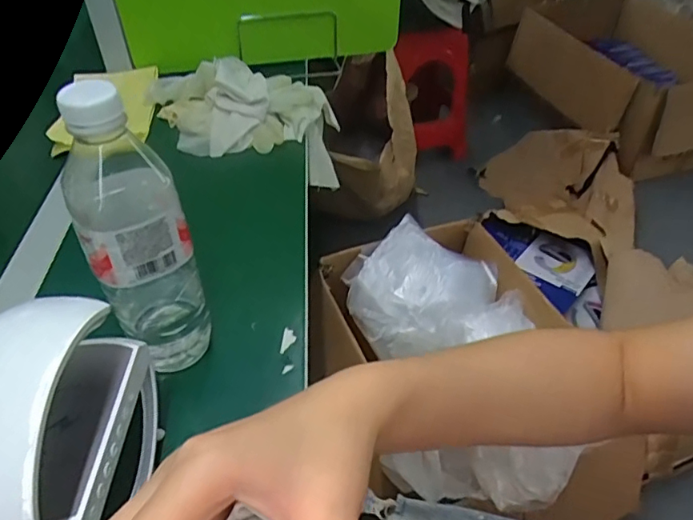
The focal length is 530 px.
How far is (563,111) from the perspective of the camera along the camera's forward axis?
81.98 inches

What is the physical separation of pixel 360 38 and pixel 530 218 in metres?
0.628

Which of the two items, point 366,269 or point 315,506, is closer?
point 315,506

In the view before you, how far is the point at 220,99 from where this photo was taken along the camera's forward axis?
65.7cm

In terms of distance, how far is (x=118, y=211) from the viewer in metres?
0.371

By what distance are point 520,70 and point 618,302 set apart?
1080 millimetres

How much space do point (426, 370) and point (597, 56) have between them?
1809mm

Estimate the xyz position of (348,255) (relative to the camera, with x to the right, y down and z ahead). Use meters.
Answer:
(0.004, -0.009, 1.147)

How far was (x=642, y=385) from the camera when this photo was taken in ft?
1.043

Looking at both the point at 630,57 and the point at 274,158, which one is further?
the point at 630,57

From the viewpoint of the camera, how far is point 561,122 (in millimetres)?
2092

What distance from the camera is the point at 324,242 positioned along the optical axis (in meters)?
1.599

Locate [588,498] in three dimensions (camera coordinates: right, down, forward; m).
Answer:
(0.400, 0.395, 0.881)

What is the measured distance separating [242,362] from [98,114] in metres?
0.224

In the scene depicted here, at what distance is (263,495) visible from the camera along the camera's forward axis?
190 millimetres

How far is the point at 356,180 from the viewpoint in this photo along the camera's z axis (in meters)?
1.263

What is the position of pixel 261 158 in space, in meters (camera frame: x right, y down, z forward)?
(-0.102, -0.122, 0.640)

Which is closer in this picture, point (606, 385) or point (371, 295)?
point (606, 385)

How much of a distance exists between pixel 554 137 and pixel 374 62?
76.9 cm

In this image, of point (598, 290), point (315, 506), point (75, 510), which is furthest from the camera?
point (598, 290)

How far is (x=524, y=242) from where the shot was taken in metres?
1.266

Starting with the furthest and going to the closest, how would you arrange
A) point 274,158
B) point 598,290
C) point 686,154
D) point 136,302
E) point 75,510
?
point 686,154 > point 598,290 > point 274,158 > point 136,302 > point 75,510

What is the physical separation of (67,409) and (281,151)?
1.336ft
